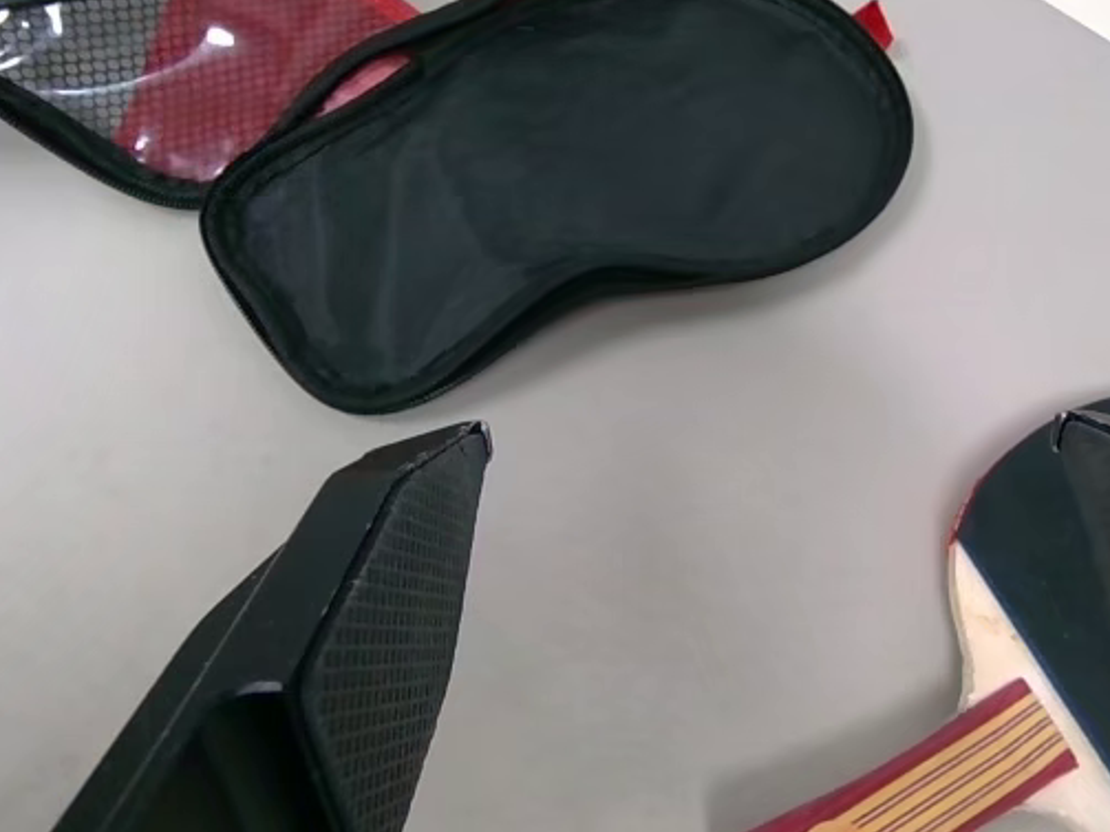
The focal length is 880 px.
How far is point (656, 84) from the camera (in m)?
0.358
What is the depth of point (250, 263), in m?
0.287
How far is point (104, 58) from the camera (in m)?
0.314
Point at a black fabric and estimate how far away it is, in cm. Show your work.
Pixel: (656, 124)
Endpoints: (227, 283), (880, 48)
Apparent span = sqrt((880 - 227)**2 + (283 - 48)**2) = 694 px
Actual span ~ 26.7 cm
Depth = focal length * actual span / apparent span = 880 * 26.7 / 694 = 33.9 cm
